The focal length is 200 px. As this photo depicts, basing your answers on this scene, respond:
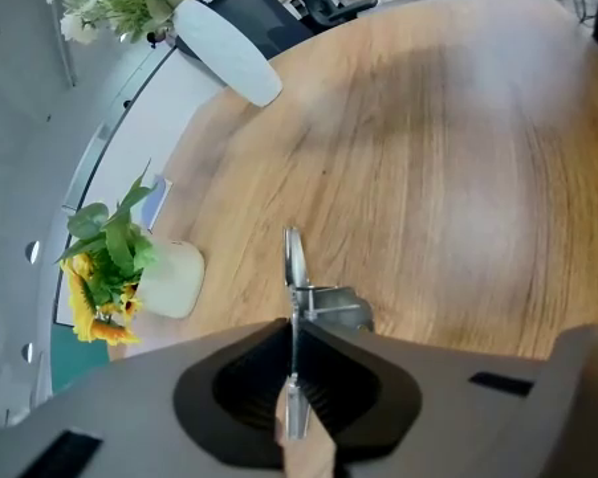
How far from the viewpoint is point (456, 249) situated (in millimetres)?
107

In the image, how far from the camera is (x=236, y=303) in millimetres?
201

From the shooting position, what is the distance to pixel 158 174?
599 millimetres

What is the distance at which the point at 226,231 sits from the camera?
9.78 inches

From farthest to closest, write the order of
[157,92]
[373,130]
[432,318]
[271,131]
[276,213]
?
[157,92] → [271,131] → [276,213] → [373,130] → [432,318]

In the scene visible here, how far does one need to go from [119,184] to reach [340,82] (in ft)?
2.355

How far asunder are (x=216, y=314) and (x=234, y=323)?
33 mm

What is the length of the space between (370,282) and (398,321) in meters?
0.031

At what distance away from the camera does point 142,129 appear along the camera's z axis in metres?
0.512

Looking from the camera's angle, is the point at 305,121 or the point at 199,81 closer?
the point at 305,121

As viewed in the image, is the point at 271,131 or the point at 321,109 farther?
the point at 271,131

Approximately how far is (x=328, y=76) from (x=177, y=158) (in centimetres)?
52.7

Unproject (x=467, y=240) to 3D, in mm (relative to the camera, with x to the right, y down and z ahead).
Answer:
(103, 3, 104)

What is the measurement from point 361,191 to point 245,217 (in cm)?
13.7

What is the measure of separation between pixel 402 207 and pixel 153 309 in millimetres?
288

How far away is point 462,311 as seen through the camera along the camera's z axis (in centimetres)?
9.7

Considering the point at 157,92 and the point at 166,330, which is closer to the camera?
the point at 166,330

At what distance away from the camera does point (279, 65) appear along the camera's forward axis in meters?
0.328

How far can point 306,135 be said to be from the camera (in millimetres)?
212

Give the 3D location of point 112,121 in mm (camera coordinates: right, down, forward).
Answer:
(-4465, -2736, 3131)

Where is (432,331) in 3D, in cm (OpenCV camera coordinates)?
(7.9, 5.6, 10.3)

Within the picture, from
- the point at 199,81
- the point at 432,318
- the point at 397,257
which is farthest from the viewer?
the point at 199,81

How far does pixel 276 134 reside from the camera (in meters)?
0.248
